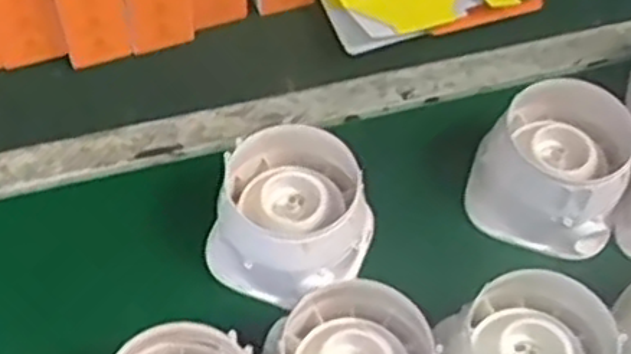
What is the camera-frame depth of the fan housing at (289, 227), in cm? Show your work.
Opposite edges: (289, 124), (289, 308)
True size parallel to the image plane ≈ 16.3 cm
Size in the image = 308 - 124 = 184 px
Focal length ≈ 890 px
Depth = focal length * true size / size in the image = 890 * 16.3 / 184 = 78.8 cm
